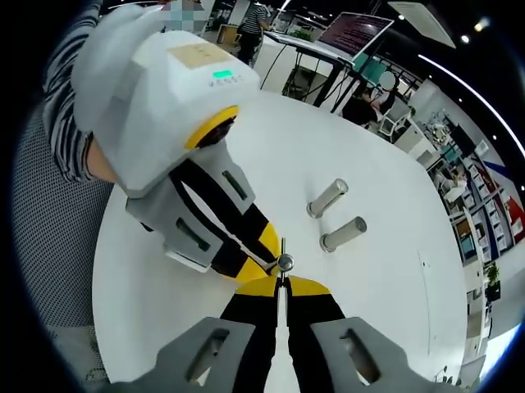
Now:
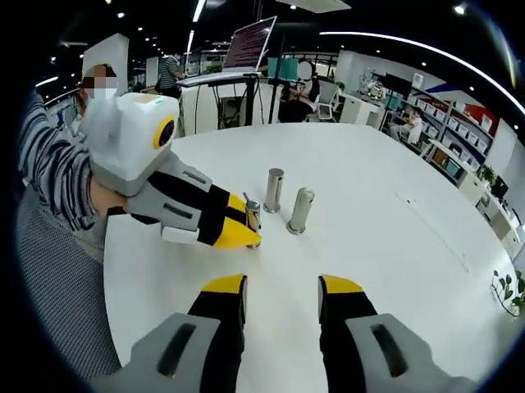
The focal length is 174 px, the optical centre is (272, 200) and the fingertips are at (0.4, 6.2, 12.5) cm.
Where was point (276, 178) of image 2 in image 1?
[339, 191]
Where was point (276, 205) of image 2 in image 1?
[321, 213]
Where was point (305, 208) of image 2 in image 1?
[351, 234]
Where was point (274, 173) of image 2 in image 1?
[339, 186]
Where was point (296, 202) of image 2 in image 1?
[345, 225]
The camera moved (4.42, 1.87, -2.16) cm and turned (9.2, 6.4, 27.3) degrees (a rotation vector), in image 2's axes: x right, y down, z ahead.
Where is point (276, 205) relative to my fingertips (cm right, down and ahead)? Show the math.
Same point in image 1: (321, 213)
Lens distortion: small
With the camera's turn undone = (321, 213) rotated by (-9.2, -6.4, -27.3) degrees = (309, 220)
Parallax in x = 309 - 276 = 33 px
Pixels from centre = 309 - 272 = 37 px
Depth = (focal length * move right - pixels from centre * move ahead) / parallax = (174 * 4.42 - 37 * (-2.16)) / 33 = (769.08 - (-79.92)) / 33 = 849 / 33 = 25.7 cm
Right of the camera: about 0.6 cm
Down from the camera: about 0.9 cm
From the fingertips = (right, down, depth) - fingertips = (0.6, 0.9, 25.7) - (0.4, 6.2, 12.5) = (0.2, -5.3, 13.2) cm
Is that point where the fingertips would close? no
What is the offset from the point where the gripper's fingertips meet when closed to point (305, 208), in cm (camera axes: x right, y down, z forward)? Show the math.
Same point in image 1: (351, 234)
Lens distortion: too large to triangulate
Estimated depth: about 20.1 cm
Right of the camera = (x - centre x) * depth / focal length = (305 - 272) * 20.1 / 174 = 3.8 cm
Down from the camera = (y - centre y) * depth / focal length = (208 - 200) * 20.1 / 174 = 0.9 cm
From the fingertips = (right, down, depth) - fingertips = (3.8, 0.9, 20.1) - (0.4, 6.2, 12.5) = (3.4, -5.3, 7.6) cm
Is that point where the fingertips would close? no
